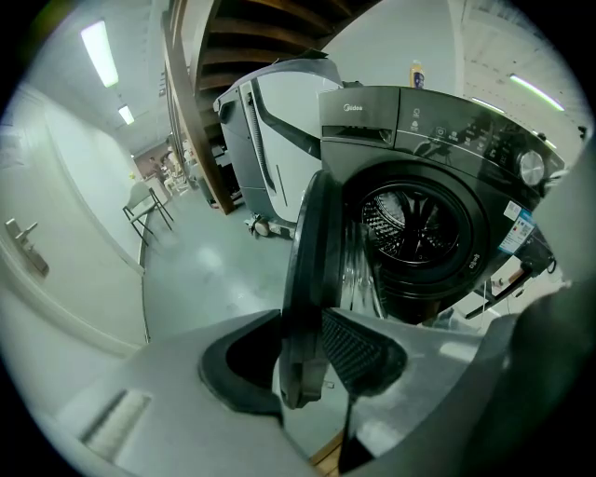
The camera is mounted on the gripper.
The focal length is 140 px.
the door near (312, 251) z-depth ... 4.1 in
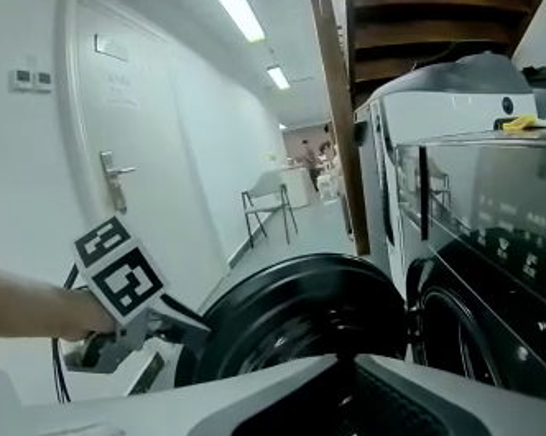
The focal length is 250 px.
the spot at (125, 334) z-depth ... 8.8 in
